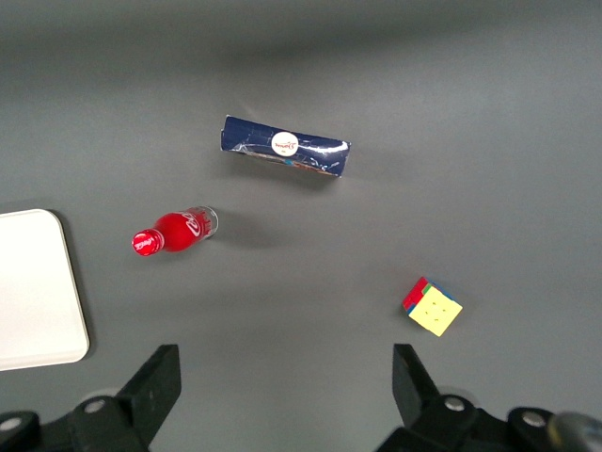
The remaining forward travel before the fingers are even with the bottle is 29.9 centimeters.
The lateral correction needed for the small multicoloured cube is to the right.
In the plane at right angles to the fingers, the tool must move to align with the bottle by 15.3 centimeters left and 0.9 centimeters up.
